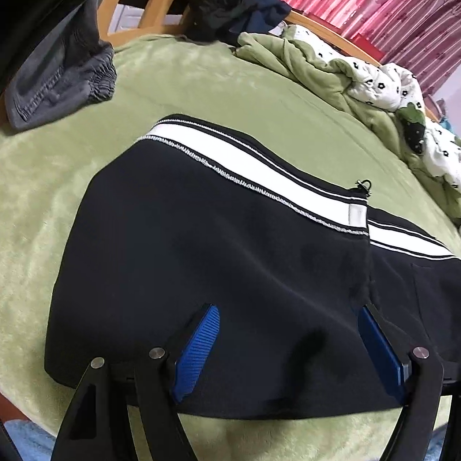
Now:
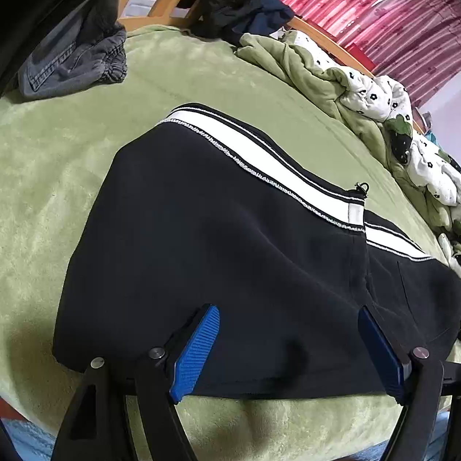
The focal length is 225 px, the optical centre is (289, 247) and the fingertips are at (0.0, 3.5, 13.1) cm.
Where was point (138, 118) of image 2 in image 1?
[125, 136]
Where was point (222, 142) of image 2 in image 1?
[200, 152]
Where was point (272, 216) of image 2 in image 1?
[259, 226]
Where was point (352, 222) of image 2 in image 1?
[353, 225]
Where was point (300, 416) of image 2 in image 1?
[284, 435]
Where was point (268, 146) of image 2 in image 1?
[254, 150]
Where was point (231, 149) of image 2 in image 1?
[211, 159]
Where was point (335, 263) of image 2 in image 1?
[332, 271]
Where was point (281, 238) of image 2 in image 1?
[271, 248]
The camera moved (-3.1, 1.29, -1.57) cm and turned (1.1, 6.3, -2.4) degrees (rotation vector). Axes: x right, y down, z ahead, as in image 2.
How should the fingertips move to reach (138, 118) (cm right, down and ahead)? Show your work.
Same point in image 1: (125, 136)
Lens distortion: too large to triangulate
Depth by eye ≈ 18.0 cm
Right of the camera ≈ -17.0 cm
Down from the camera ≈ -14.6 cm
From the fingertips = (right, down, depth) − fingertips = (-17.0, -14.6, 18.0) − (0.0, 3.5, 13.1) = (-17.0, -18.1, 4.9) cm
Between the fingers? no
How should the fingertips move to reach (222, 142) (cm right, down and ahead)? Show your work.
Same point in image 1: (200, 152)
Lens distortion: large, but it has little effect on this depth
With the camera's turn undone = (200, 152) rotated by (-1.1, -6.3, 2.4) degrees = (175, 148)
Disparity in x = 175 − 222 = -47 px
Pixels from centre = 175 − 289 = -114 px
Depth = (focal length × move right − pixels from centre × move ahead) / disparity = (225 × (-3.1) − (-114) × (-1.57)) / (-47) = (-697.5 − 178.98) / (-47) = -876.48 / (-47) = 18.6 cm
Right of the camera ≈ -6.2 cm
Down from the camera ≈ -9.8 cm
From the fingertips = (right, down, depth) − fingertips = (-6.2, -9.8, 18.6) − (0.0, 3.5, 13.1) = (-6.2, -13.3, 5.5) cm
Between the fingers? no
